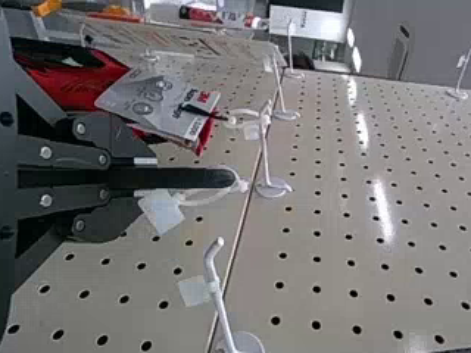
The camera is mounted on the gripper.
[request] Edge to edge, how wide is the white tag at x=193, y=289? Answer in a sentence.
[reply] It measures about 1.3 cm.
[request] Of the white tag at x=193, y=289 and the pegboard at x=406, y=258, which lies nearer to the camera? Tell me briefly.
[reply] The white tag.
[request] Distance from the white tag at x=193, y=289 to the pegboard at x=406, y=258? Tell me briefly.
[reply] 19.3 cm or so.
